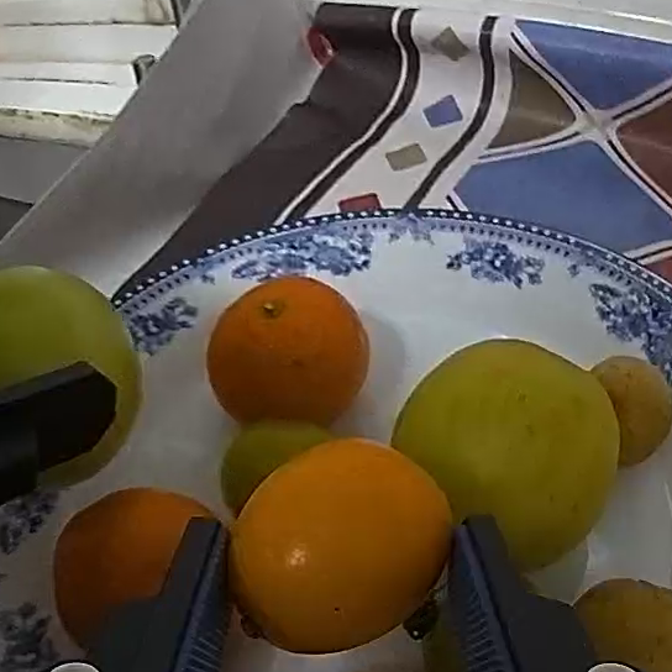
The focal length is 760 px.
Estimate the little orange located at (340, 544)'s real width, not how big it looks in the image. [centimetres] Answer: 3.5 cm
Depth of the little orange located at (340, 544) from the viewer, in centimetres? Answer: 10.6 cm
